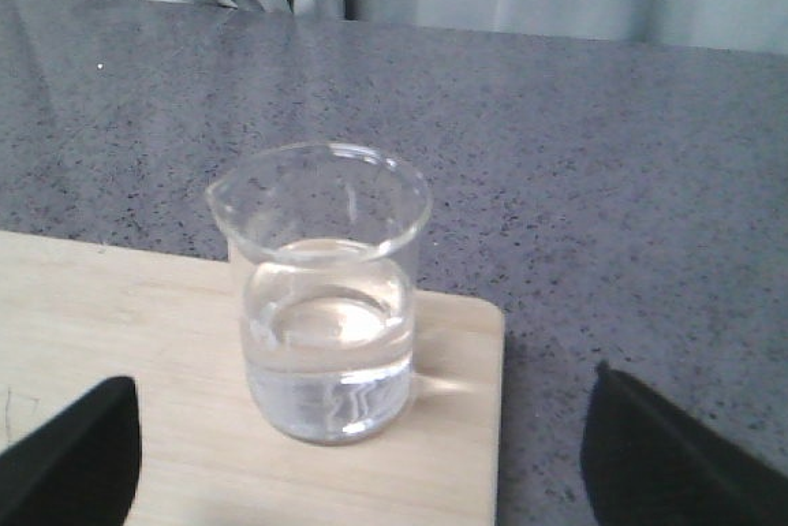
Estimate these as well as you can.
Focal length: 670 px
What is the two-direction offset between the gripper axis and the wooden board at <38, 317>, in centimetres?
Move the gripper 10.0 cm left and 2.3 cm down.

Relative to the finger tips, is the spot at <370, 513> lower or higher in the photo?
The spot at <370, 513> is lower in the photo.

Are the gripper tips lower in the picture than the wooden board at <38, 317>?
Yes.

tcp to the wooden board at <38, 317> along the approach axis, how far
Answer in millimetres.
85 mm forward.

